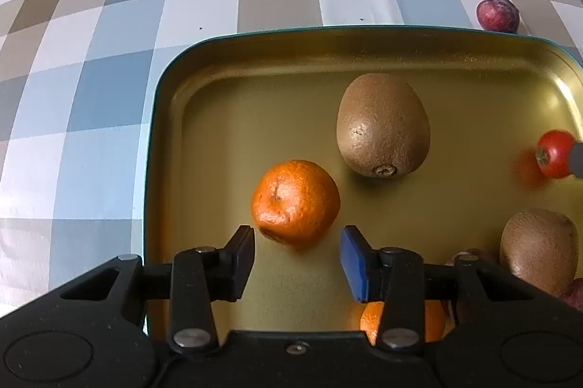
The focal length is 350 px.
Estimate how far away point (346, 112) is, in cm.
17.9
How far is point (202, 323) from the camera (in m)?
0.07
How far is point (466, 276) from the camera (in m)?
0.08
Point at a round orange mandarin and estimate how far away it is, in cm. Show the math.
Position in the image: (295, 202)
Edge pixels: (277, 242), (315, 163)
Size in pixels = √((315 − 277)² + (242 − 163)²) = 88 px
True size ≈ 4.3 cm
Distance = focal length × true size ÷ size in pixels = 350 × 4.3 ÷ 88 = 17.1 cm
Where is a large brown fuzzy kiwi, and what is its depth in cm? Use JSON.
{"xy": [383, 125], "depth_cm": 17.0}
